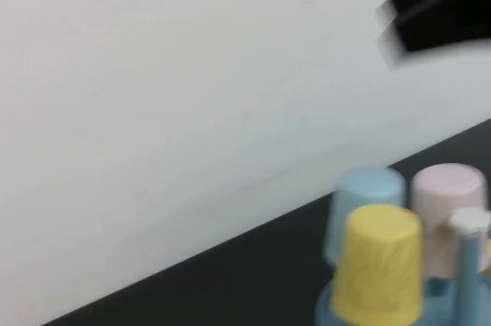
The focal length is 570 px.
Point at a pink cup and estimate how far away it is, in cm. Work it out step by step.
Location: (446, 186)
Opposite edges: (449, 164), (449, 278)
Span in pixels = 278 - 164 = 114 px
Physical span: about 11.5 cm
Distance = focal length * physical span / span in pixels = 570 * 11.5 / 114 = 57.5 cm
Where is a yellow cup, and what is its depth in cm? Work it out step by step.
Location: (376, 286)
Opposite edges: (337, 267), (421, 267)
Span in pixels = 421 - 337 = 84 px
Physical span: about 7.5 cm
Distance = focal length * physical span / span in pixels = 570 * 7.5 / 84 = 50.9 cm
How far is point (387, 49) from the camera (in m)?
0.790
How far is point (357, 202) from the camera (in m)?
0.521
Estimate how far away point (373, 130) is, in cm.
84.5
